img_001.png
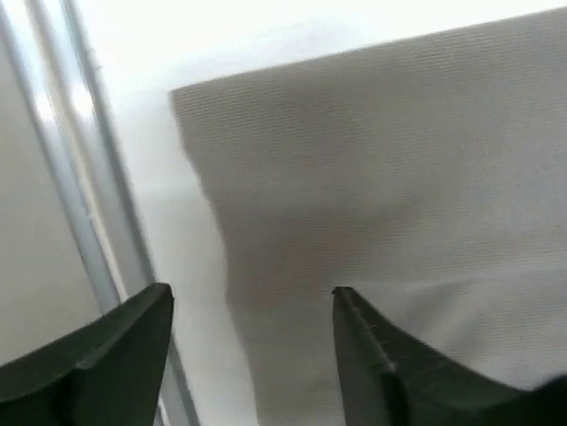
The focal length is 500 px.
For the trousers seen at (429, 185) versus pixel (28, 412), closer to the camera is pixel (28, 412).
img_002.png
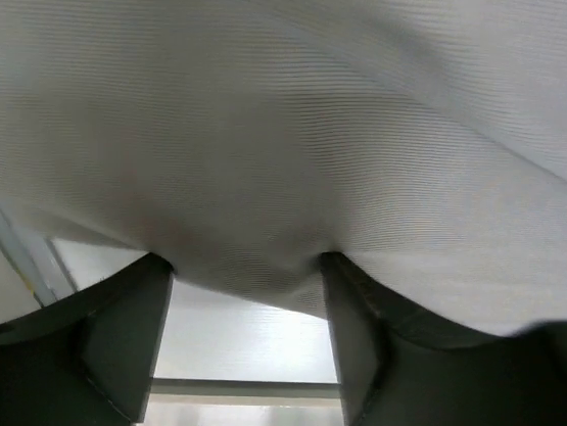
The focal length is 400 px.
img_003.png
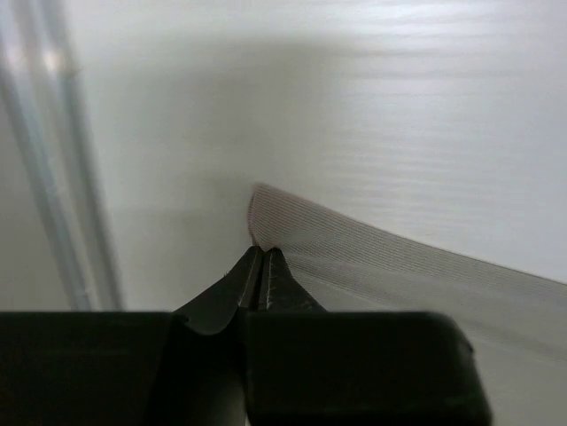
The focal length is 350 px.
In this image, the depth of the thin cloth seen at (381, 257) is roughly 14.2 centimetres.
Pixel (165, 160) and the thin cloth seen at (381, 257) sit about 9.4 centimetres from each other.
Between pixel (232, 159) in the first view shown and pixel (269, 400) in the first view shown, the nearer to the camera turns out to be pixel (232, 159) in the first view shown.
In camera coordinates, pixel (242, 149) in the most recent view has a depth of 12.7 centimetres.
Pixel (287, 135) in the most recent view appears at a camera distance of 12.2 centimetres.
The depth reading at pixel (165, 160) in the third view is 13.2 centimetres.
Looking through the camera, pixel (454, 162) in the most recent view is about 12.1 centimetres away.
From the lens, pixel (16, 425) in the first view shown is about 6.0 centimetres away.
